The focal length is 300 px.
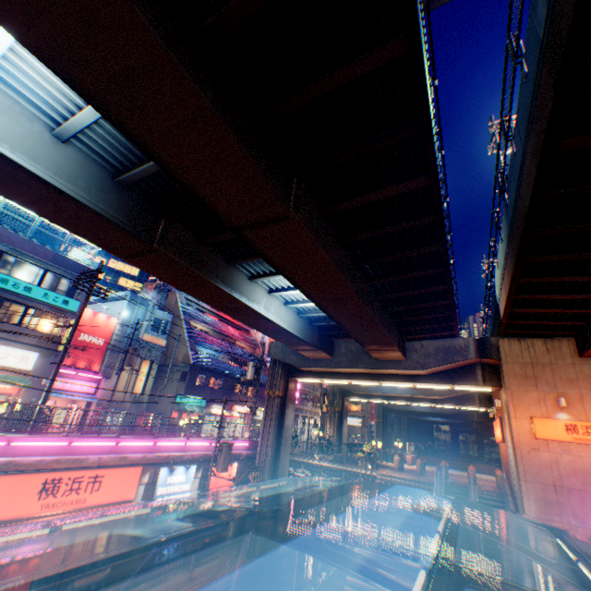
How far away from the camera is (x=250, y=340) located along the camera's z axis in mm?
48969

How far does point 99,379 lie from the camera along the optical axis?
1067 inches

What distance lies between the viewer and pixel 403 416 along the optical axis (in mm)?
75125

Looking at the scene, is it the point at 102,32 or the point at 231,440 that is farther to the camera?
the point at 231,440

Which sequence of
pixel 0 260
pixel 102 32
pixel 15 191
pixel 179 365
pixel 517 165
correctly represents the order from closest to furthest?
pixel 102 32
pixel 15 191
pixel 517 165
pixel 0 260
pixel 179 365

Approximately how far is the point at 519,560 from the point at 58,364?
24.5 m

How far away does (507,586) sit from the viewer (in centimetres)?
430

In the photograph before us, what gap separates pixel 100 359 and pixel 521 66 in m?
32.3

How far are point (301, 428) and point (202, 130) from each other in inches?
2488

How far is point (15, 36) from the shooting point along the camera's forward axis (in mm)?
4586

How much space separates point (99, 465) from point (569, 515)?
2269 cm

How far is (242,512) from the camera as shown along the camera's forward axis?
21.7 feet

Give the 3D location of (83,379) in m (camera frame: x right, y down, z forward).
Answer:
(-18.65, 7.43, 26.00)

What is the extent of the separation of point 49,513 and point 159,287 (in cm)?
2989

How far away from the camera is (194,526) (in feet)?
62.4

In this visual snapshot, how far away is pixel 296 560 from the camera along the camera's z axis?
39.5ft

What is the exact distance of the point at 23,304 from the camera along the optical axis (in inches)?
834

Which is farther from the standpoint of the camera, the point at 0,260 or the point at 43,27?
the point at 0,260

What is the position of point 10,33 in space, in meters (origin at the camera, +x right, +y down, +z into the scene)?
(-4.39, -4.04, 4.56)

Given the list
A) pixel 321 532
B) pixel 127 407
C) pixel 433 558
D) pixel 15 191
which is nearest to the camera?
pixel 433 558

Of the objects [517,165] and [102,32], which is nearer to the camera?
[102,32]

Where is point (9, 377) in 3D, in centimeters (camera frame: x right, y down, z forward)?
(-1913, 547, 1978)

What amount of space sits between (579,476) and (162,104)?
2219 centimetres
